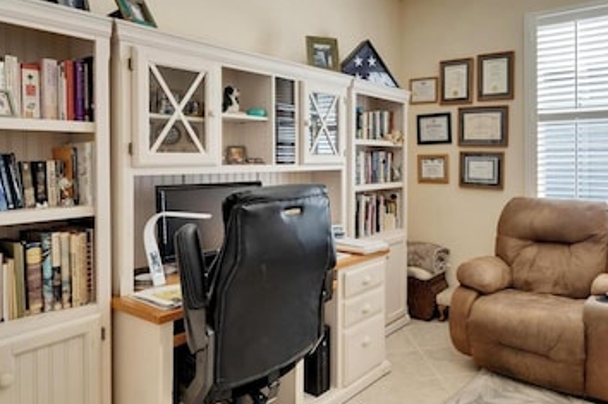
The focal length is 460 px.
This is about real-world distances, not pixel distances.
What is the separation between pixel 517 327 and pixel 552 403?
413 mm

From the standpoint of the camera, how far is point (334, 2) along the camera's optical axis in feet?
11.0

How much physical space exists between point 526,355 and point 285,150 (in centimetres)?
177

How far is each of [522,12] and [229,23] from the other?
7.23 feet

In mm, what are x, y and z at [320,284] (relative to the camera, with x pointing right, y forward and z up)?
(83, 1893, -329)

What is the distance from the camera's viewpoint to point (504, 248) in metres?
2.99

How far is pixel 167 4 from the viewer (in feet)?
8.09

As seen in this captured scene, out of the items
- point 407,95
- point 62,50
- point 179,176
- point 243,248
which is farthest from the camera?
point 407,95

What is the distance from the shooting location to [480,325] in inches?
101

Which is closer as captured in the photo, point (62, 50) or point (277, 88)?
point (62, 50)

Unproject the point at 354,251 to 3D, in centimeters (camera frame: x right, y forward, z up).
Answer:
(31, 265, -28)

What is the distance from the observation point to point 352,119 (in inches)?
119

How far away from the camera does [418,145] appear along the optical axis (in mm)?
3962

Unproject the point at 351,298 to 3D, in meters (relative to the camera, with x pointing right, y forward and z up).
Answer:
(0.28, 2.53, -0.52)

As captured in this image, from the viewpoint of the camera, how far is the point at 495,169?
3.45m

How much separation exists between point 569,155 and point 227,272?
2702mm

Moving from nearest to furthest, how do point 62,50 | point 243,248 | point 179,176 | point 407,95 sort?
point 243,248
point 62,50
point 179,176
point 407,95

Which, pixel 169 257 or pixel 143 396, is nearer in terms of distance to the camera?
pixel 143 396

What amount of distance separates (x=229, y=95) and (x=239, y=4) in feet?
2.21

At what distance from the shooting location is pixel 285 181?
9.79 feet

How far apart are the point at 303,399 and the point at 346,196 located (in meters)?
1.23

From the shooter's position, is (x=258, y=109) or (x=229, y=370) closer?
(x=229, y=370)

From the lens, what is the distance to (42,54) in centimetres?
201
